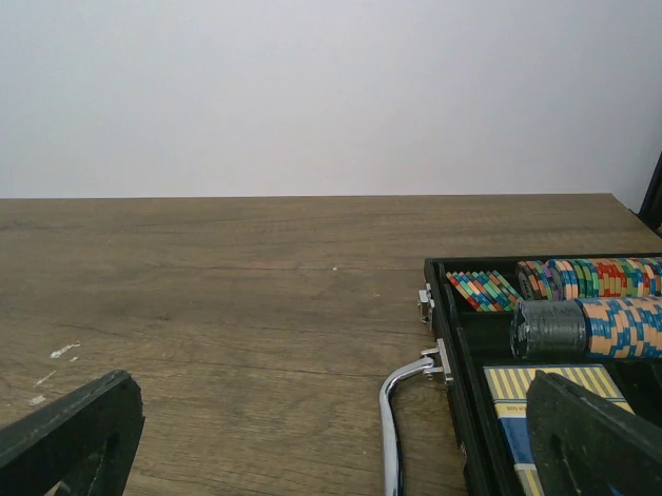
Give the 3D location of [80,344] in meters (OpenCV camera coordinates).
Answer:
(-0.192, 0.074, 0.310)

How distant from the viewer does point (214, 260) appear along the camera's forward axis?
405 millimetres

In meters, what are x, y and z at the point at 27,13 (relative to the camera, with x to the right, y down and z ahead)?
(-0.348, -0.270, 0.466)

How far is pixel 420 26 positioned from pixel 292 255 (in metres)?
0.269

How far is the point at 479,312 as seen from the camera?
10.58 inches

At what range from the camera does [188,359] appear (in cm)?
28.9

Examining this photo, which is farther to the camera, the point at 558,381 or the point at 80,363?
the point at 80,363

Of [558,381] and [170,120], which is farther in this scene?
[170,120]

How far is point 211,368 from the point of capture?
281 millimetres

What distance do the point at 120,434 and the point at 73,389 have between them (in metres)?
0.234

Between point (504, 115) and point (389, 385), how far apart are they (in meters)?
0.349

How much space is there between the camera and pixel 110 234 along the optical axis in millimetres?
472

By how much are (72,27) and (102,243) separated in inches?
10.00

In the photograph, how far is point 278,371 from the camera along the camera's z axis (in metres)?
0.275

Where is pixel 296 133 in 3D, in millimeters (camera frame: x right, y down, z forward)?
(-41, -138, 496)

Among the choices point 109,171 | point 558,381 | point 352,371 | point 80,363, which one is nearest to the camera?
point 558,381

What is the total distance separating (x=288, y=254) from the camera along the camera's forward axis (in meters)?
0.408

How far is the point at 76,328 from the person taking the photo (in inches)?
12.91

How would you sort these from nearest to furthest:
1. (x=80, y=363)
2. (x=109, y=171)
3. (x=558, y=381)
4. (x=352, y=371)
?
(x=558, y=381) → (x=352, y=371) → (x=80, y=363) → (x=109, y=171)

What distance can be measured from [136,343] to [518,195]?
43.8 cm

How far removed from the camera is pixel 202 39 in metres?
0.455

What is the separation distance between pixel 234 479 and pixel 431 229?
1.004ft

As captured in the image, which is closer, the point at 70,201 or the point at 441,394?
the point at 441,394
